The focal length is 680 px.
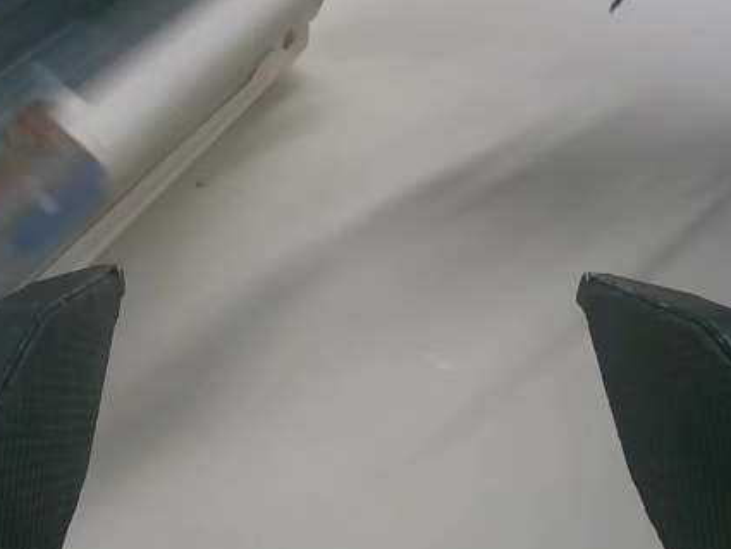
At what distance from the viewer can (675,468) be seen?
8.2 centimetres

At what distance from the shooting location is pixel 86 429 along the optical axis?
0.084 metres

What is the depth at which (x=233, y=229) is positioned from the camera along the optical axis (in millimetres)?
372

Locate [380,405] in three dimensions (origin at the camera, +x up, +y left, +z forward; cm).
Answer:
(-6.0, -0.7, 31.7)

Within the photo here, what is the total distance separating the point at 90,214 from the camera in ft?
0.877

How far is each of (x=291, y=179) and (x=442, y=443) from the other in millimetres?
175

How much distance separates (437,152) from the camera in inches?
16.25

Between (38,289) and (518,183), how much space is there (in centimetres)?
34.5

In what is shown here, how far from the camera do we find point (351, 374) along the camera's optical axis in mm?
326

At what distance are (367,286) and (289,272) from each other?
0.136 feet

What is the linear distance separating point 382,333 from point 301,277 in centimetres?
5.3

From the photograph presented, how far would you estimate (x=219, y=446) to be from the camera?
0.992 ft

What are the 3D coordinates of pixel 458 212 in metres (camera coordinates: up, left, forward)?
(0.035, -0.051, 0.386)

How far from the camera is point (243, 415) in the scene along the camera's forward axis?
312 mm

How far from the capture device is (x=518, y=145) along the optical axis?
1.370 feet

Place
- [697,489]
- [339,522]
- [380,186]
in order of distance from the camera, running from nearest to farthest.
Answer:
[697,489]
[339,522]
[380,186]

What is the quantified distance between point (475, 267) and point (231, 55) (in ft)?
0.540

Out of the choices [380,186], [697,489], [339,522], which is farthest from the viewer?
[380,186]

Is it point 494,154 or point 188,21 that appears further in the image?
point 494,154

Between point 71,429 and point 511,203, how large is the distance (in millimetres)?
339

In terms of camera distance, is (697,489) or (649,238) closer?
(697,489)

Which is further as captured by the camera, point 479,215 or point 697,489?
point 479,215

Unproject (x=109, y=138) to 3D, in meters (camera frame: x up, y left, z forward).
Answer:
(0.054, 0.101, 0.259)
